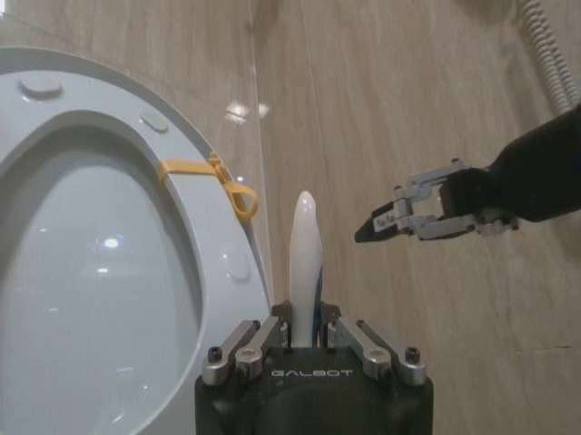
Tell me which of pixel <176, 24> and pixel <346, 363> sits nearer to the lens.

pixel <346, 363>

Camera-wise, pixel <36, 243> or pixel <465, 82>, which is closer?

pixel <36, 243>

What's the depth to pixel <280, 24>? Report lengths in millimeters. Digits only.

887

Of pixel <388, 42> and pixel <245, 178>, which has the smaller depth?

pixel <388, 42>

